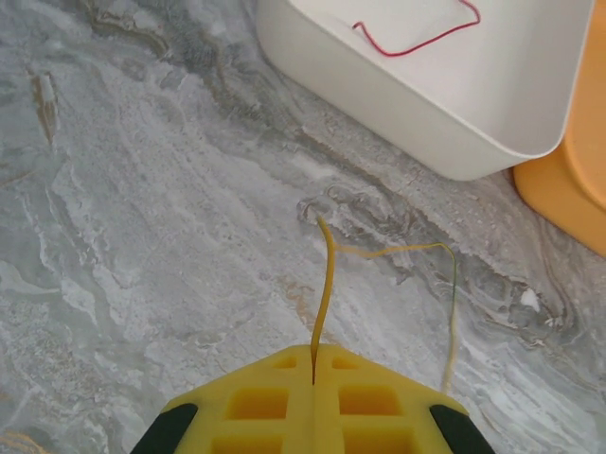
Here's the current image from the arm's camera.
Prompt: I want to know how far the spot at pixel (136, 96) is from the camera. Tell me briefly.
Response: About 26.1 centimeters.

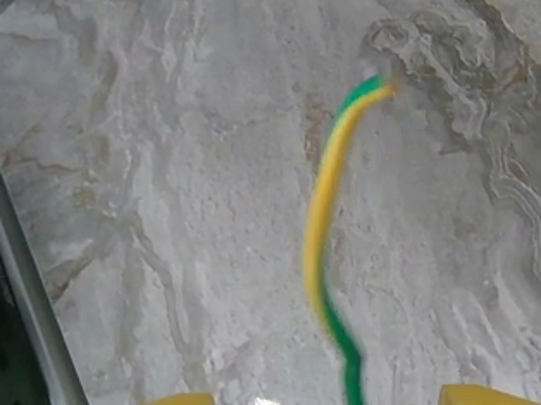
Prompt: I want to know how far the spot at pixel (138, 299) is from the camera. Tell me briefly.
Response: About 42.0 centimeters.

